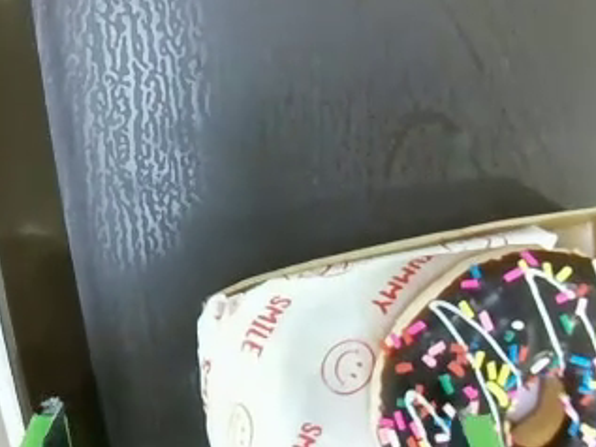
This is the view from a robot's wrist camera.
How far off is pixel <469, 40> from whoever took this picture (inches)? 11.3 inches
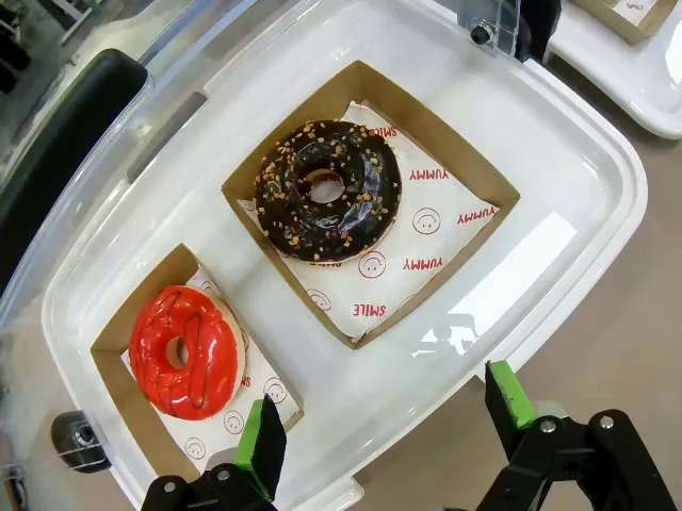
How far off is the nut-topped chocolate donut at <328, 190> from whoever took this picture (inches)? 9.4 inches
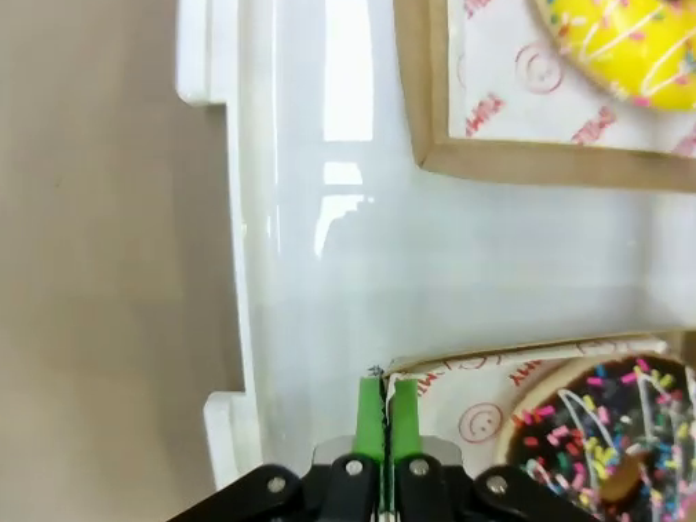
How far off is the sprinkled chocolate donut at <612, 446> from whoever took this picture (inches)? 5.7 inches
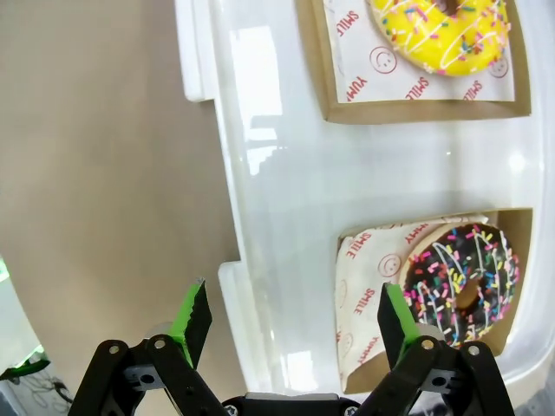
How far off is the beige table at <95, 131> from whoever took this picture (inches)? 7.6 inches
